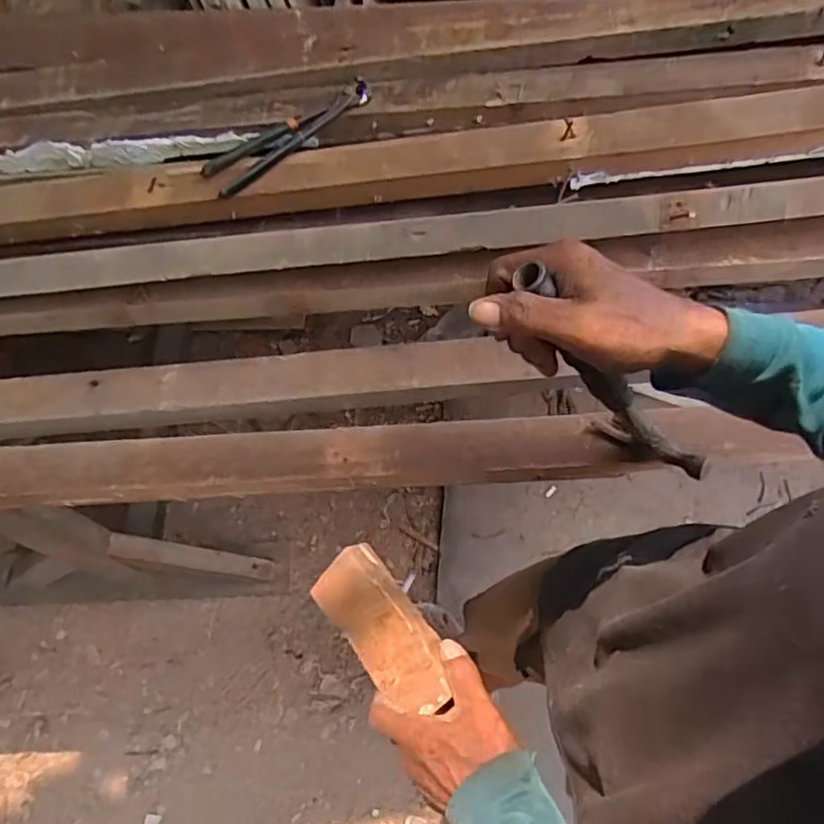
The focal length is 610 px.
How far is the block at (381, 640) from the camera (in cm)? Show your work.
Edge pixels: (335, 556), (442, 709)
Physical size ≈ 16.1 cm
Apparent size = √((442 − 335)² + (709 − 556)²) = 187 px
Depth = focal length × physical size ÷ apparent size = 610 × 16.1 ÷ 187 = 52.5 cm
